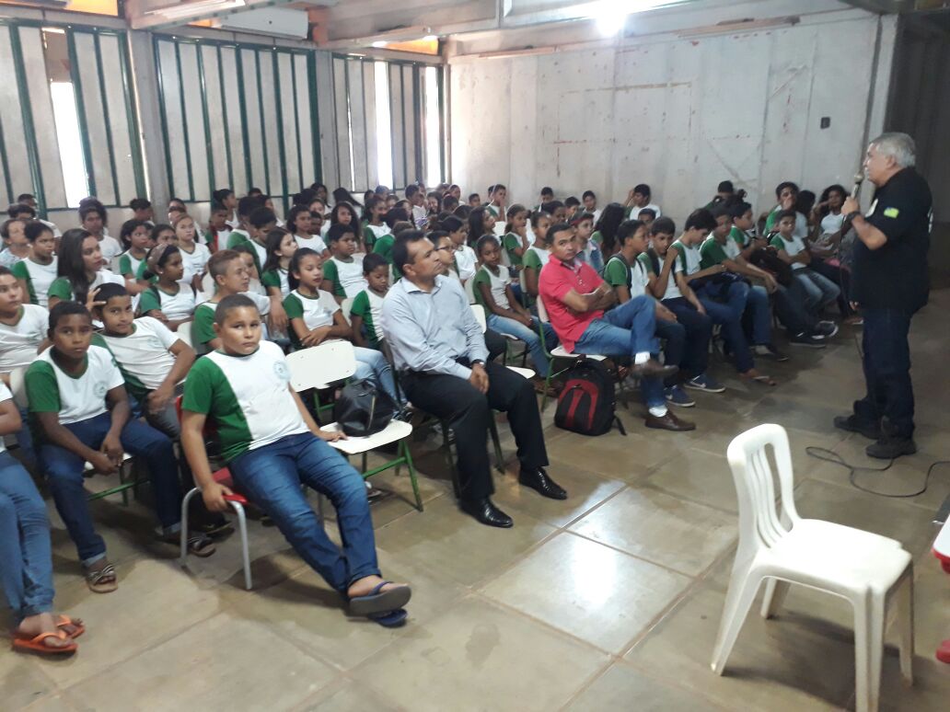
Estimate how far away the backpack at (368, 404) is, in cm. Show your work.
Edges: (333, 409), (395, 409)
Physical span ≈ 26.2 cm
Span in the image = 395 - 333 = 62 px
Focal length ≈ 720 px
Depth = focal length × physical span / span in the image = 720 × 26.2 / 62 = 304.3 cm
